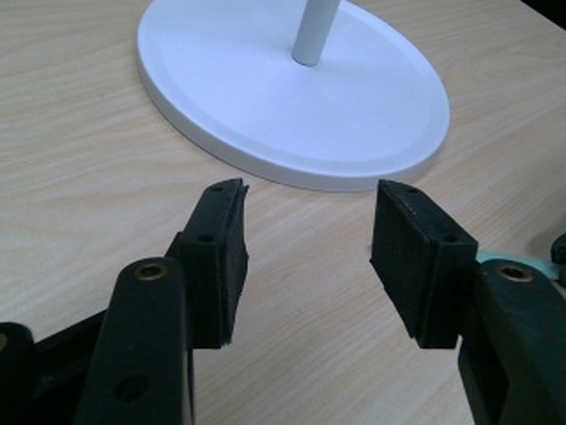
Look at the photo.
Depth-wise, the spot at pixel [303, 61] or the spot at pixel [158, 190]: which comes first?
the spot at pixel [158, 190]
how far between the spot at pixel [303, 61] and the spot at pixel [158, 190]
Use mm. No need to be exact.
around 132 mm
what is distance of the spot at pixel [213, 114] to the camera
Use mm. No need to be exact.
around 201 mm
